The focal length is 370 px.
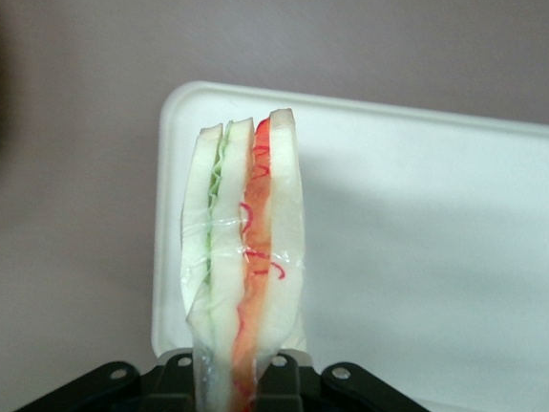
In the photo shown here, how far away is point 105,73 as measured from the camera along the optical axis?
0.301 m

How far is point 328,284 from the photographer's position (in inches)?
12.52

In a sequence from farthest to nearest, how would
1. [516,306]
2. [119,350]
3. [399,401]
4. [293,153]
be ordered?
[119,350], [516,306], [293,153], [399,401]

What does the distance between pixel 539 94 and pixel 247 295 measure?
265mm

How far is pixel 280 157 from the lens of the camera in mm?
165

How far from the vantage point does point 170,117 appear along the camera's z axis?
301mm

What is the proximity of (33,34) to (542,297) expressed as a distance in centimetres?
46.5

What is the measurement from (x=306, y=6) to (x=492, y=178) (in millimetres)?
190

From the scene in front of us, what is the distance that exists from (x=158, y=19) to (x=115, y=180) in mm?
136

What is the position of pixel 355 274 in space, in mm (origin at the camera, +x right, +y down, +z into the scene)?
(69, 58, 313)

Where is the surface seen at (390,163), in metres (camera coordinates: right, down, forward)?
(0.091, -0.033, 0.289)

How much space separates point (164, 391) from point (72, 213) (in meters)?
0.286

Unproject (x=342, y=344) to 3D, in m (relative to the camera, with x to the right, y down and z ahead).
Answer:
(0.061, 0.124, 0.330)

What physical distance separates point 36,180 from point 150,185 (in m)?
0.108

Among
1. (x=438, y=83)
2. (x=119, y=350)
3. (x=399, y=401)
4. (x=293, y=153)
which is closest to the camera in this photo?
(x=399, y=401)

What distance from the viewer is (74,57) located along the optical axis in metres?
0.301

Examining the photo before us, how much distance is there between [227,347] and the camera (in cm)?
12.2

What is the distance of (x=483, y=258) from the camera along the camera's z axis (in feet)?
0.977

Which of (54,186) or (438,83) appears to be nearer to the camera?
(438,83)

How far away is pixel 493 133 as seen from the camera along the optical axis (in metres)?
0.275

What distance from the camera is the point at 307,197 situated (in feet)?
0.993

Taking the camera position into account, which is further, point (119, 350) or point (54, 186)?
point (119, 350)

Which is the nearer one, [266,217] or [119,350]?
[266,217]
